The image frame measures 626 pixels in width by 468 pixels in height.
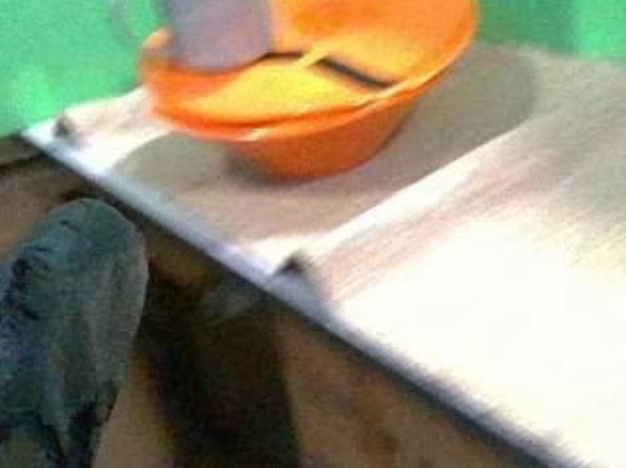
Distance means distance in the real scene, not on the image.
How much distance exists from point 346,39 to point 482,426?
0.945 feet

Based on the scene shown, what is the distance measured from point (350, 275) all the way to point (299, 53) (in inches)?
7.45

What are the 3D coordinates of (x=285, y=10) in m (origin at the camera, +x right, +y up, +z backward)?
(-0.018, 0.154, -0.536)

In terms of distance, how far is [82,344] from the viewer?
82 mm

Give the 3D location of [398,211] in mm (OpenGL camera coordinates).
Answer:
(43, 12, -391)

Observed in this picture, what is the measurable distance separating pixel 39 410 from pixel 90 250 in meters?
0.018

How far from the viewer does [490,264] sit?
0.371 meters

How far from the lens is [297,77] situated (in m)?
0.481

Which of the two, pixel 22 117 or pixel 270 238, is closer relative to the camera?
pixel 270 238

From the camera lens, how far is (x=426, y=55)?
1.491 feet

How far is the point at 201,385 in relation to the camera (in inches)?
36.59

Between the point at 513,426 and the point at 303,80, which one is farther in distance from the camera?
the point at 303,80

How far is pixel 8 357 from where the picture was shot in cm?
7.0

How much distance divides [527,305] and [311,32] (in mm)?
263

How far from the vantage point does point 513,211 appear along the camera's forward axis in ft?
1.328

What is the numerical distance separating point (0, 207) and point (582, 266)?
0.746 m

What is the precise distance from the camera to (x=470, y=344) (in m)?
0.329

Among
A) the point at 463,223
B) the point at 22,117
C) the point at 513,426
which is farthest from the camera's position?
the point at 22,117

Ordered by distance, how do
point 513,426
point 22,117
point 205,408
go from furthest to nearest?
1. point 205,408
2. point 22,117
3. point 513,426

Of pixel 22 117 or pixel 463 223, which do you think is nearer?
pixel 463 223

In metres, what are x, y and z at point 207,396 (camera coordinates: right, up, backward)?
(-0.122, -0.189, -0.946)

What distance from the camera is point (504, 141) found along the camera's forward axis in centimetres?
42.8

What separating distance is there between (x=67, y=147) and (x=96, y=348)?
0.541 metres
